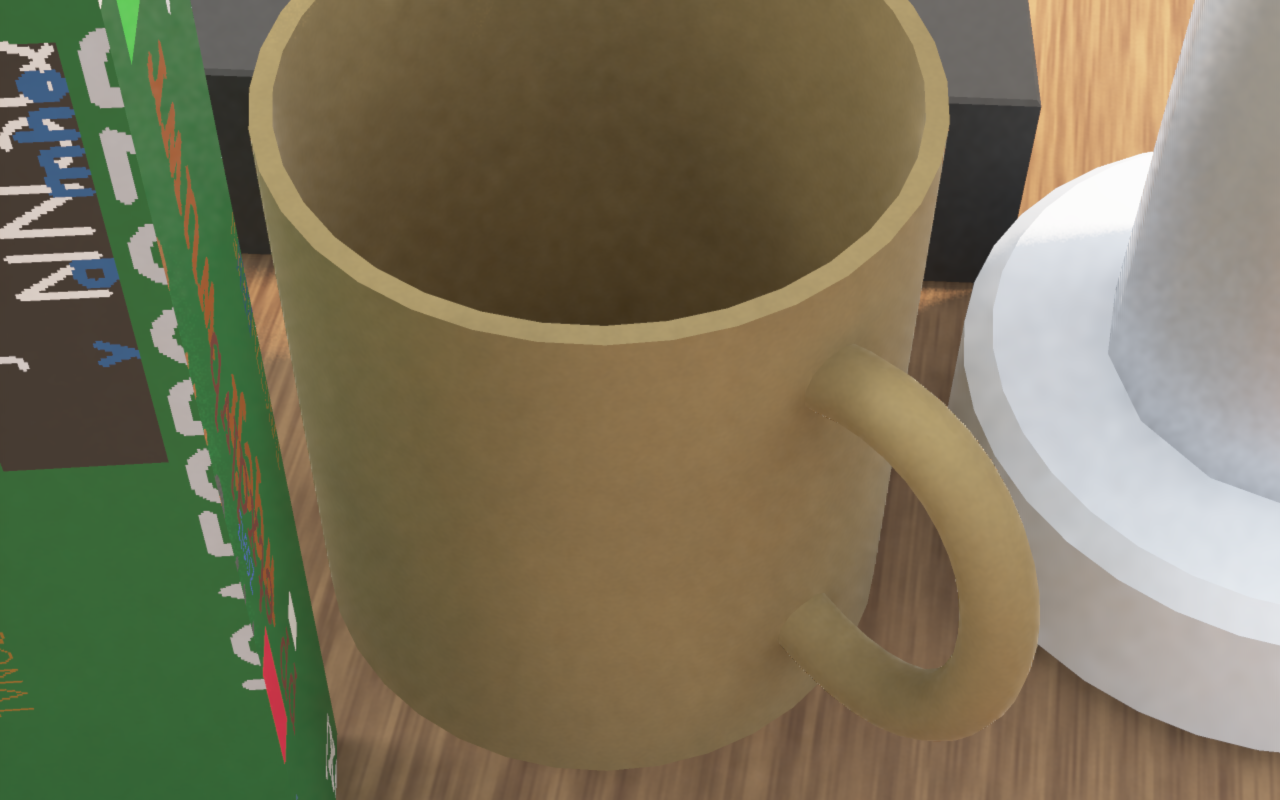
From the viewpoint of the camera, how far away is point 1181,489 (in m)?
0.298

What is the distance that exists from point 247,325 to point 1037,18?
240mm

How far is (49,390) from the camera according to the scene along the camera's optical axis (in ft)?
0.621

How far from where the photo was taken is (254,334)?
0.237m

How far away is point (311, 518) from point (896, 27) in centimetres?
13.0

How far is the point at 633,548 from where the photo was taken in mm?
263

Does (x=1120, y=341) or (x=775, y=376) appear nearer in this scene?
(x=775, y=376)

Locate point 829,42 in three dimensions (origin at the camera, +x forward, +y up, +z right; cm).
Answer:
(29.0, 5.1, 2.7)

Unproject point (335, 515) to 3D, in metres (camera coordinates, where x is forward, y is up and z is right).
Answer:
(0.292, -0.017, -0.044)

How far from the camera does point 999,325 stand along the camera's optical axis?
0.319m

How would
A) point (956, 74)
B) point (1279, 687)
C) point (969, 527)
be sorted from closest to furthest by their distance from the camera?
point (969, 527)
point (1279, 687)
point (956, 74)

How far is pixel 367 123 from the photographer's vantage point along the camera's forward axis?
0.298 metres

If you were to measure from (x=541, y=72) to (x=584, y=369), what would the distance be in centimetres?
9.1

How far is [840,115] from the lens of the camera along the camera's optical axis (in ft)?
0.974

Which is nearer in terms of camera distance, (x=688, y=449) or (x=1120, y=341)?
(x=688, y=449)

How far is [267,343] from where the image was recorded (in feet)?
1.186

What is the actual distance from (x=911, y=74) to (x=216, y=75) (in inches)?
5.12

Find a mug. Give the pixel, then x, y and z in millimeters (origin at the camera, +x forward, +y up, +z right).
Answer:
(638, 457), at (249, -7, 0)
